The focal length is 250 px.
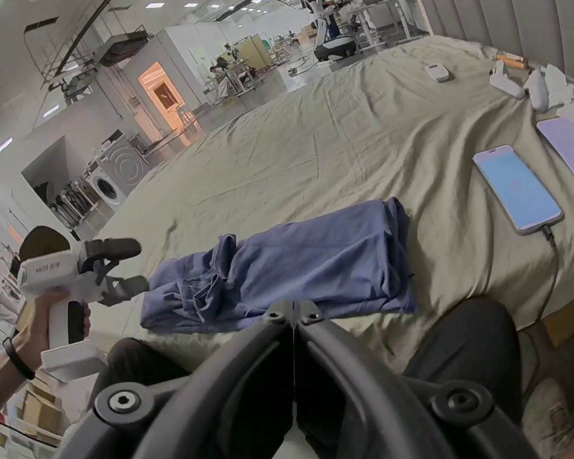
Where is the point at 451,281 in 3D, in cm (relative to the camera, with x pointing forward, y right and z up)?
(21.3, 16.6, -5.8)

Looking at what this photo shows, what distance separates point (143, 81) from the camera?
585.1 cm

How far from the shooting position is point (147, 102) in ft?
20.596

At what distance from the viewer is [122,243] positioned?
12.30 inches

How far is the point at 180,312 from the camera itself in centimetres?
34.0

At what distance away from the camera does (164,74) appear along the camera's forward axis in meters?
5.783

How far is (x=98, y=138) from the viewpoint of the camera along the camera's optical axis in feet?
18.366

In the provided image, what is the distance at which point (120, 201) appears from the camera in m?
2.616

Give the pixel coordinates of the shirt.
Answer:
(305, 268)

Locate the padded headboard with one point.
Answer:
(551, 9)

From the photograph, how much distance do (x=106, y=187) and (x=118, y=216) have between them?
1970 mm

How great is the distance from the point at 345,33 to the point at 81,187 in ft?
25.407

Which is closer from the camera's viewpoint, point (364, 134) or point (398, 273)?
point (398, 273)

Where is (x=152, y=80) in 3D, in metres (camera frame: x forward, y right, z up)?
(5.851, -4.256, 4.450)

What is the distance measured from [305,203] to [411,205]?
0.178 metres

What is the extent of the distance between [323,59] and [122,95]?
6.437 meters

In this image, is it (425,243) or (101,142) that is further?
(101,142)

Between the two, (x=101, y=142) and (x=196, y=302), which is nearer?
(x=196, y=302)

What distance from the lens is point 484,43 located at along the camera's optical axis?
454 mm
